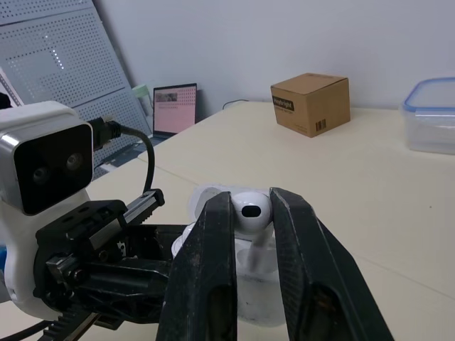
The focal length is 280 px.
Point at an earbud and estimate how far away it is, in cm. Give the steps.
Pixel: (252, 205)
Edge pixels: (251, 192), (251, 234)
Span in pixels = 234 - 192 = 42 px
Physical span: about 1.5 cm
Distance from the camera = focal length * physical span / span in pixels = 280 * 1.5 / 42 = 10.0 cm
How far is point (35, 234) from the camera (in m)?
0.13
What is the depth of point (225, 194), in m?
0.09
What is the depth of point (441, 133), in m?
0.44
